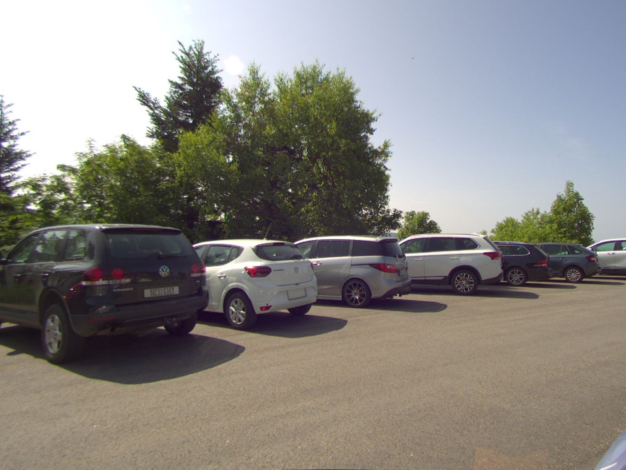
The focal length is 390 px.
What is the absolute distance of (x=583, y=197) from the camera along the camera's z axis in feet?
75.7

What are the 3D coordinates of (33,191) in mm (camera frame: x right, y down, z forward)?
(-8484, -1263, 12214)

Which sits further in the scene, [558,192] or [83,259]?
[558,192]

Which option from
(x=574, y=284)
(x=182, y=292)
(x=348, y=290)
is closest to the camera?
(x=182, y=292)

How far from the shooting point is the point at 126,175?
502 inches

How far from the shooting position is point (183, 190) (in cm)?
1360

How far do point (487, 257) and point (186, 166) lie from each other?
30.7 feet

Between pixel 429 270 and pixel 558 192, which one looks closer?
pixel 429 270

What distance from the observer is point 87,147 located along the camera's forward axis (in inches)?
466

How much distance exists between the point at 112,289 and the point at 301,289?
123 inches

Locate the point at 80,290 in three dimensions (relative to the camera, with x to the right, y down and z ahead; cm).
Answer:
(-273, 62, 472)

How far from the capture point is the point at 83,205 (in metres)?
14.1

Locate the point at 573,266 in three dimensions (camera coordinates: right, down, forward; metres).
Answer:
(9.53, 1.10, 13.78)

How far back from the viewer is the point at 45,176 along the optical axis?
39.4 feet

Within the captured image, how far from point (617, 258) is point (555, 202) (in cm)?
892

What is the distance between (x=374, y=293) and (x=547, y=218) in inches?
785

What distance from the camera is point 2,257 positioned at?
619cm

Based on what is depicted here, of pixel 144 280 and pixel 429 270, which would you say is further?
pixel 429 270

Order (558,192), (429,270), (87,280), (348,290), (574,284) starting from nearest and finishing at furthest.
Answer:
1. (87,280)
2. (348,290)
3. (429,270)
4. (574,284)
5. (558,192)

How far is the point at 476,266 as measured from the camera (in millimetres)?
10334

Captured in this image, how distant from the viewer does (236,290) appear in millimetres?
7007

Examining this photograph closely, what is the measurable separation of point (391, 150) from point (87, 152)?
11.4 m

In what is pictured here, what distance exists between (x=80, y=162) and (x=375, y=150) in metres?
10.8
